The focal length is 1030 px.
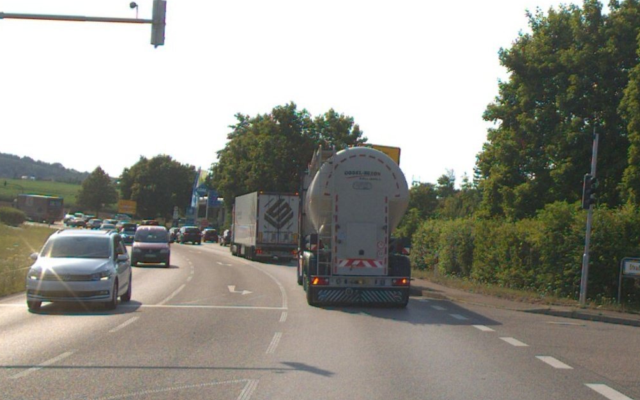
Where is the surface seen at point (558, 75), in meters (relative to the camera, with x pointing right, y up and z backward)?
(8.61, 4.32, -36.89)

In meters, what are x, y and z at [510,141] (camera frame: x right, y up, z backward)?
(7.17, 2.11, -38.45)

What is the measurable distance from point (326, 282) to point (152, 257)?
2571cm

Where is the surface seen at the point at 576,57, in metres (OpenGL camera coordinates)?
(9.07, 4.82, -36.01)

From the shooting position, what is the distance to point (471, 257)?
3760 centimetres

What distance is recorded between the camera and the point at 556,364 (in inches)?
535

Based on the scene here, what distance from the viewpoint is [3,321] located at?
19.9 m

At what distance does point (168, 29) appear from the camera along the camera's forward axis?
2094 centimetres

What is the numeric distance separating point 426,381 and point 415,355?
2977 millimetres

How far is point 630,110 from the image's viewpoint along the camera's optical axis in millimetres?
30986

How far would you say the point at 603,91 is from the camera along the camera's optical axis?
35.8 m

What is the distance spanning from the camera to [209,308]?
77.1 feet

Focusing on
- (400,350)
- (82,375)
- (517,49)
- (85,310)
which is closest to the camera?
(82,375)

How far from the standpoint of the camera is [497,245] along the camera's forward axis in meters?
33.3

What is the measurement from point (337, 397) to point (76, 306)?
14337 millimetres

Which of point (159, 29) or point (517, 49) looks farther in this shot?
point (517, 49)

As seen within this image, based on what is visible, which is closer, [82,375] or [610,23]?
[82,375]

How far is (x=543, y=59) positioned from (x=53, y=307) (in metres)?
22.0

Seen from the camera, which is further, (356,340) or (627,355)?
(356,340)

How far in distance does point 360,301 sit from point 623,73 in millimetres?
15770

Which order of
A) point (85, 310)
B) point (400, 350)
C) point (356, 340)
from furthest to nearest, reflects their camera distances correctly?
point (85, 310)
point (356, 340)
point (400, 350)

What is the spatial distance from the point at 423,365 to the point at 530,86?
26724mm

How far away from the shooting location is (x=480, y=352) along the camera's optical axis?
15.0m
